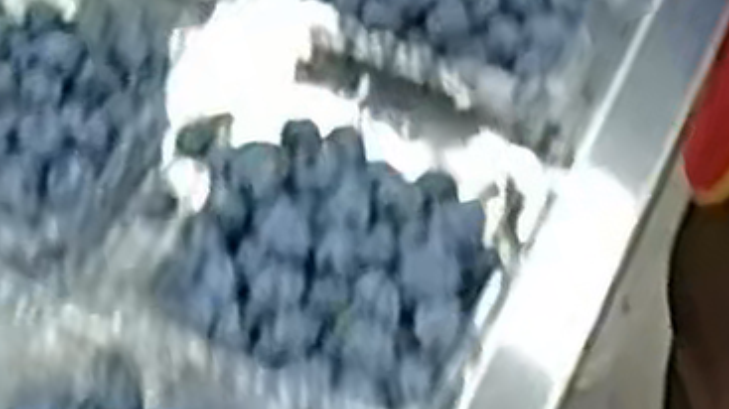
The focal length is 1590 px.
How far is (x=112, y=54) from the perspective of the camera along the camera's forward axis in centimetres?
55.3

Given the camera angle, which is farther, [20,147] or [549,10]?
[549,10]

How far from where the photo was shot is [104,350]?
20.03 inches

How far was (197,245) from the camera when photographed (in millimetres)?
523

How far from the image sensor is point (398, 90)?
601 millimetres

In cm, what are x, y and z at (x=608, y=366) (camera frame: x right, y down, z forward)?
(20.9, 13.9, 140.4)

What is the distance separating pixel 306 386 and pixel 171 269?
59mm

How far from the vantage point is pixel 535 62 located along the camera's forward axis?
0.576 meters

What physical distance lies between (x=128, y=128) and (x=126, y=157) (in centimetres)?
1.2

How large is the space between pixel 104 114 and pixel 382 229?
0.343ft

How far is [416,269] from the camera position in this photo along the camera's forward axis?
1.690 feet

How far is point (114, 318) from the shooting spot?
20.20 inches

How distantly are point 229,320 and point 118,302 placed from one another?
4.0cm

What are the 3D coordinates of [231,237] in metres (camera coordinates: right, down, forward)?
(-0.044, 0.011, 0.523)

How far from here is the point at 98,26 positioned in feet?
1.846

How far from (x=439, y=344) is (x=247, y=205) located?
0.075 m

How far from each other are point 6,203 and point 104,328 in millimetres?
53

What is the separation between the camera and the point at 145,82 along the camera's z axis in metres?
0.553

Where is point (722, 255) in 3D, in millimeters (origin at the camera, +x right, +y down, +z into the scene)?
(210, 30, 964)
